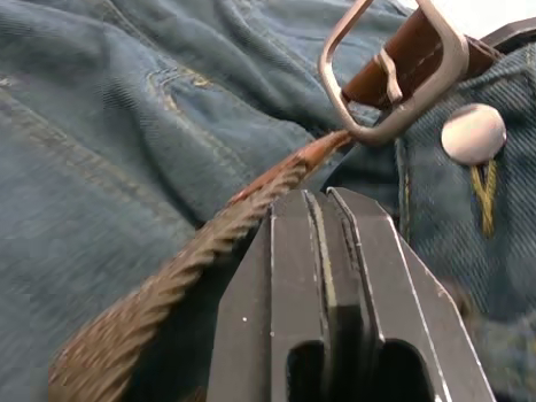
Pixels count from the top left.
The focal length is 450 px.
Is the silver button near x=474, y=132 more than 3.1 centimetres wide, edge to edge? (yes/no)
no

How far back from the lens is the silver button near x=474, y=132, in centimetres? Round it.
11

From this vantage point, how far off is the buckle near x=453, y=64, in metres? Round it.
0.10

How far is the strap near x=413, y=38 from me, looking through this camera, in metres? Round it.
0.11

